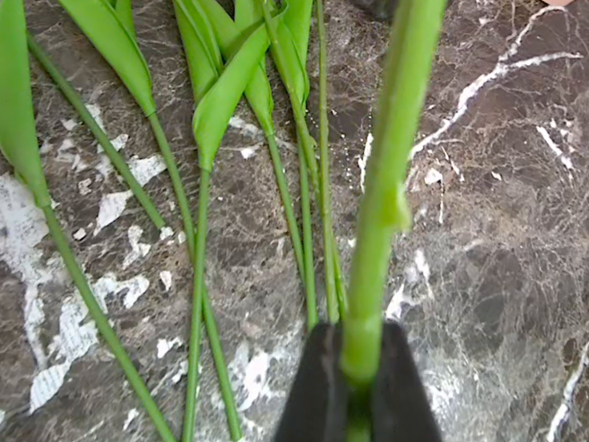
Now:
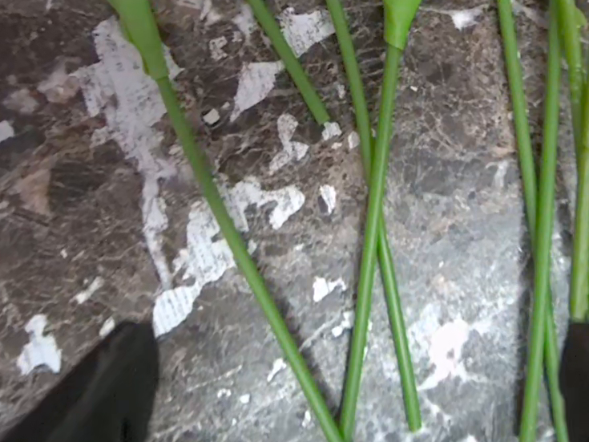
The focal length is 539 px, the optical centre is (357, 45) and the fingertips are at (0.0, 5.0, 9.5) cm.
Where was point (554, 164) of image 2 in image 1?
[311, 235]
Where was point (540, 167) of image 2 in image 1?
[303, 238]
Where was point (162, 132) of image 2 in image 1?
[41, 250]
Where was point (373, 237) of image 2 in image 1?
[199, 302]
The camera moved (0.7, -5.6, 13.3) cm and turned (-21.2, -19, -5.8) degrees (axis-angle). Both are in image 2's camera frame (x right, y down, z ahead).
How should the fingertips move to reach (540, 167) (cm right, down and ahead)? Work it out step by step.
Same point in image 1: (303, 238)
Lens distortion: small, but non-square pixels can throw off triangulation
Depth ~ 19.5 cm
Right of the camera ~ 6.7 cm
Down from the camera ~ 4.1 cm
From the fingertips = (right, down, depth) - fingertips = (6.7, 4.1, 19.5) - (0.0, 5.0, 9.5) = (6.7, -0.9, 10.0) cm
Between the fingers? no
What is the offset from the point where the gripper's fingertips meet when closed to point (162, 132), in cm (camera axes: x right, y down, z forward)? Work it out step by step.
Same point in image 1: (41, 250)
Lens distortion: small, but non-square pixels can throw off triangulation
Depth ~ 19.1 cm
Right of the camera ~ -6.9 cm
Down from the camera ~ 2.9 cm
From the fingertips = (right, down, depth) - fingertips = (-6.9, 2.9, 19.1) - (0.0, 5.0, 9.5) = (-6.9, -2.1, 9.6) cm
Between the fingers? no
